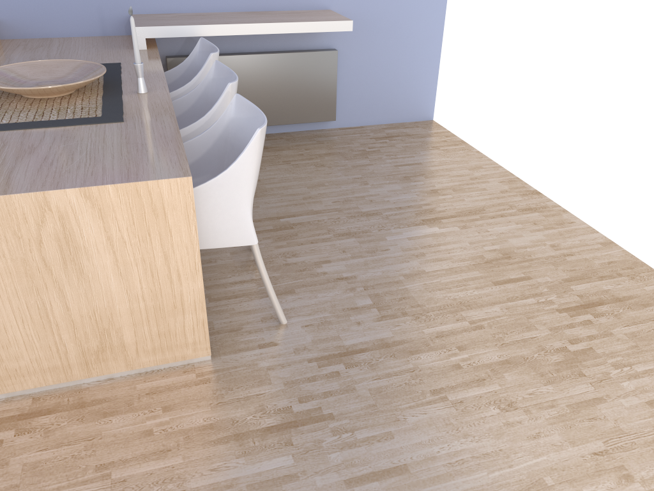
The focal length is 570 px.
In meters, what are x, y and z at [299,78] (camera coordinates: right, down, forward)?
(-0.19, -1.17, 3.95)

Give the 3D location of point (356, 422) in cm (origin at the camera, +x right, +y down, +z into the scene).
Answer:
(9, 57, 181)

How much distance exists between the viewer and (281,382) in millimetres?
1960

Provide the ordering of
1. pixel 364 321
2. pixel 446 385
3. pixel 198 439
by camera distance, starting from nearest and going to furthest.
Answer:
pixel 198 439 < pixel 446 385 < pixel 364 321

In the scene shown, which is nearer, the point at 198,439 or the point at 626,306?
the point at 198,439

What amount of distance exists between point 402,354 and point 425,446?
42 centimetres

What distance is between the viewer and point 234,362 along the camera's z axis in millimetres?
2043

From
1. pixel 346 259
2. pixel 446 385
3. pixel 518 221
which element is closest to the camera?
pixel 446 385

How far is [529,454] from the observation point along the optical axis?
1721 millimetres

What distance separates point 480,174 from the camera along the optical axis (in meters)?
3.58

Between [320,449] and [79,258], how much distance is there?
931mm

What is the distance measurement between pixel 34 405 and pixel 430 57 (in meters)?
3.54

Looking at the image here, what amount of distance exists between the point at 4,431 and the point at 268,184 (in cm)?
200

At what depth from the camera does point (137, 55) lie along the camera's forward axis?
237 cm

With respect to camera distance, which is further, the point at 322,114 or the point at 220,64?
the point at 322,114

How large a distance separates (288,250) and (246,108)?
0.79 metres

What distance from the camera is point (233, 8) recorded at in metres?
3.68

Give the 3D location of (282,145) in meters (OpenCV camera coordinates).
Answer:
(-0.31, -0.70, 3.96)

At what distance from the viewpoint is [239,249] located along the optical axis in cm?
273

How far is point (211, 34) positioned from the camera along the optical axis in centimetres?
328

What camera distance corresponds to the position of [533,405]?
1.89 metres

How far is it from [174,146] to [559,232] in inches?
79.9

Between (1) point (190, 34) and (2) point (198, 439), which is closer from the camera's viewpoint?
(2) point (198, 439)
